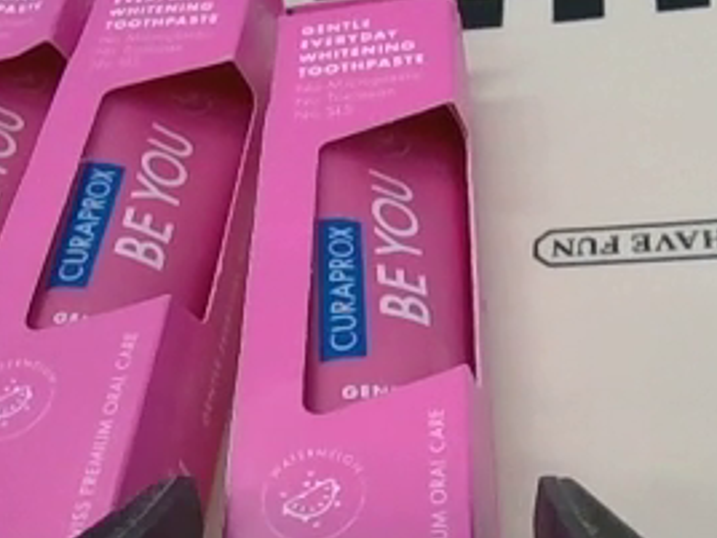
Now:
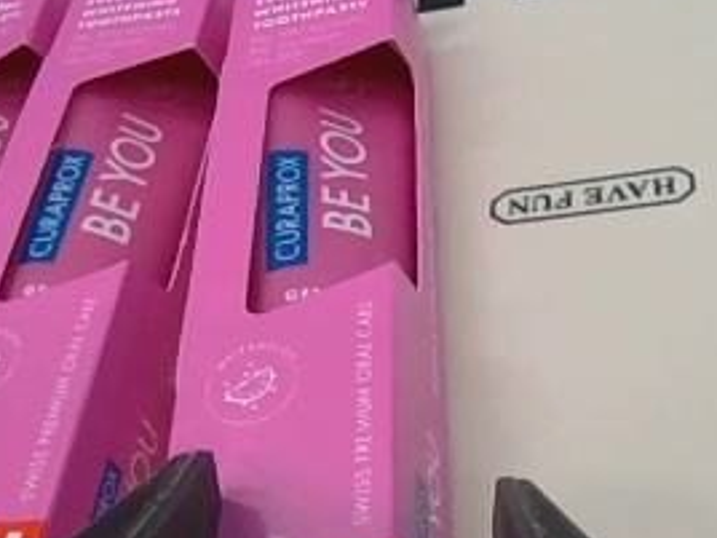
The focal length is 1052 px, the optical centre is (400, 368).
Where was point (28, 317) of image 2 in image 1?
[62, 349]
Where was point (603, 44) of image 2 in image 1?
[648, 81]
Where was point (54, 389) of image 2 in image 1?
[95, 433]
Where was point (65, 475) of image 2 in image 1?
hidden
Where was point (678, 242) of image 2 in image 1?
out of view
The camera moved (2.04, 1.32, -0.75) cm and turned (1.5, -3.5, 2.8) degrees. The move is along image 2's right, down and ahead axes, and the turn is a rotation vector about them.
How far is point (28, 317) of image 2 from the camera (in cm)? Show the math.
In image 1: (62, 349)
Lens distortion: small
With the camera's turn undone = (62, 349) rotated by (-1.5, 3.5, -2.8) degrees = (132, 391)
Disparity in x = 132 − 28 = 104 px
Pixels from centre = 132 − 400 = -268 px
Depth = (focal length × move right − pixels from centre × move ahead) ÷ disparity = (1052 × 2.04 − (-268) × (-0.75)) ÷ 104 = (2146.08 − 201) ÷ 104 = 1945.08 ÷ 104 = 18.7 cm
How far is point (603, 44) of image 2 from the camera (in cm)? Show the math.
In image 1: (648, 81)
Lens distortion: small
With the camera's turn undone = (648, 81) rotated by (-1.5, 3.5, -2.8) degrees = (701, 93)
Disparity in x = 701 − 603 = 98 px
Pixels from centre = 701 − 400 = 301 px
Depth = (focal length × move right − pixels from centre × move ahead) ÷ disparity = (1052 × 2.04 − 301 × (-0.75)) ÷ 98 = (2146.08 − (-225.75)) ÷ 98 = 2371.83 ÷ 98 = 24.2 cm
